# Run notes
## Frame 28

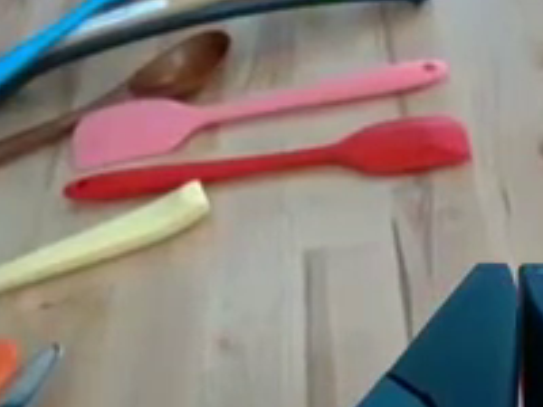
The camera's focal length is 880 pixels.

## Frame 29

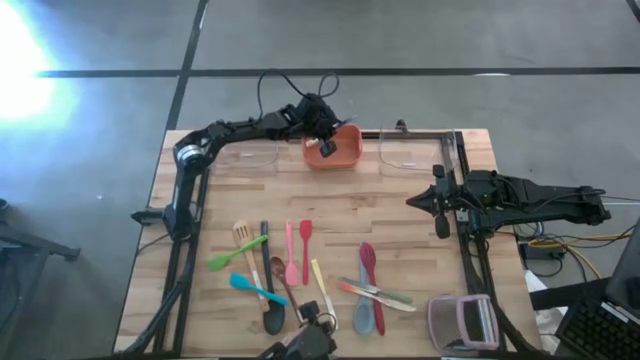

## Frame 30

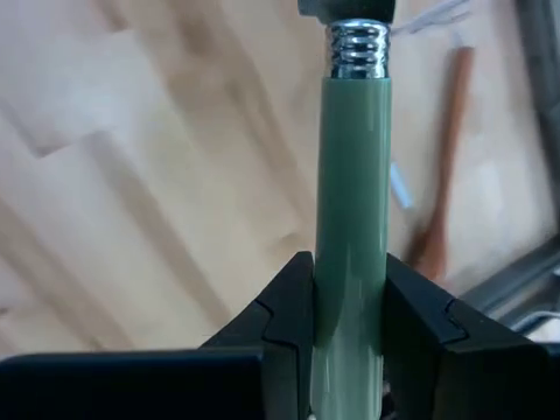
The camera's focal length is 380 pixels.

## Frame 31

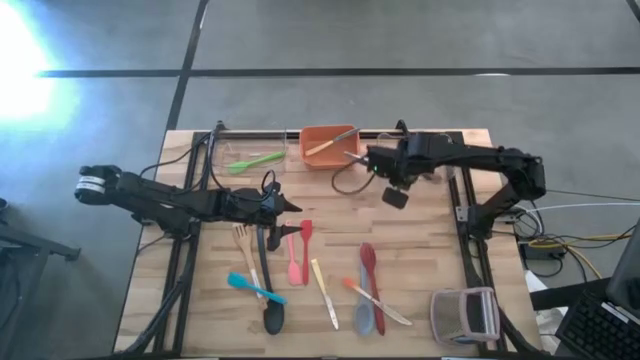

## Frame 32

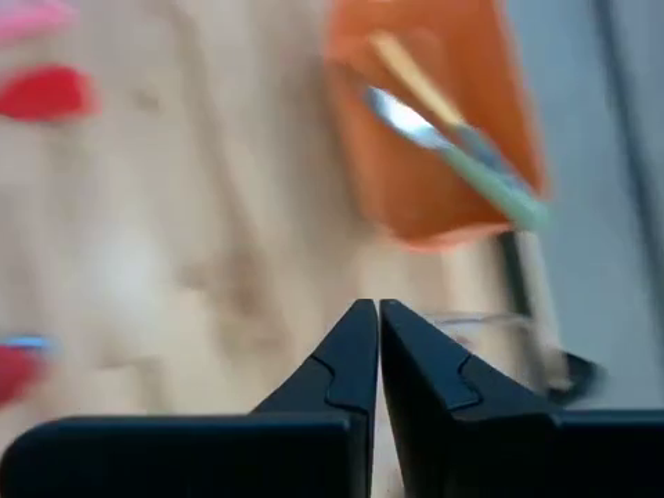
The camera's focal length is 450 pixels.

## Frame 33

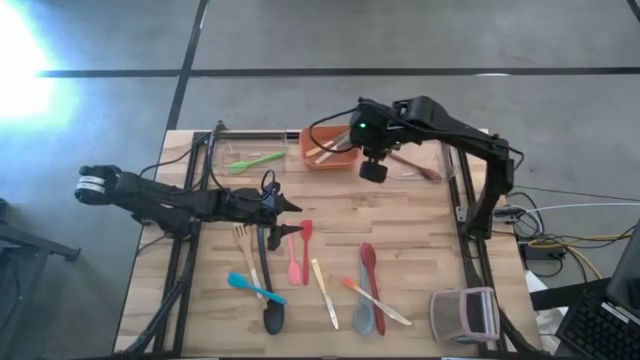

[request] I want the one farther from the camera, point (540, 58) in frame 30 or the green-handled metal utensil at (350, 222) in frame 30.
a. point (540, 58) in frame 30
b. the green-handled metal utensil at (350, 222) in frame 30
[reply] a.
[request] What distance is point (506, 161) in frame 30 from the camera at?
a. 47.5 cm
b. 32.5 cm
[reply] b.
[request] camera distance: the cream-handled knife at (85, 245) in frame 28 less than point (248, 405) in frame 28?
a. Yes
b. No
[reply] b.
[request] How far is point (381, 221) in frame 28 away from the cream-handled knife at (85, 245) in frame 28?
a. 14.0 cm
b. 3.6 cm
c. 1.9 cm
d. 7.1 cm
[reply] a.
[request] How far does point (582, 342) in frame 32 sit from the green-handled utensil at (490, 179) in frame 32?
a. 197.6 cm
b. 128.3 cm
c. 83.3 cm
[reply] b.
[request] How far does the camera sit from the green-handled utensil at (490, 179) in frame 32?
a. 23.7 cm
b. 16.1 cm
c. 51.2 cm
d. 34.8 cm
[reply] d.
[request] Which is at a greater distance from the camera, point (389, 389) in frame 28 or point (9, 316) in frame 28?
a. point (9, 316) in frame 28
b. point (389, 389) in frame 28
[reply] a.
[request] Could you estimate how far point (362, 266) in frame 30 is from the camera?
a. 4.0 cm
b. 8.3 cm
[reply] b.
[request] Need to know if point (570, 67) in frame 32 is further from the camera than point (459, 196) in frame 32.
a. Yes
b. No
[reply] a.
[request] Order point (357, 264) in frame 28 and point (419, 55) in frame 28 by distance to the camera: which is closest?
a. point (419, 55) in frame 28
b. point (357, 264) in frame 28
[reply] b.
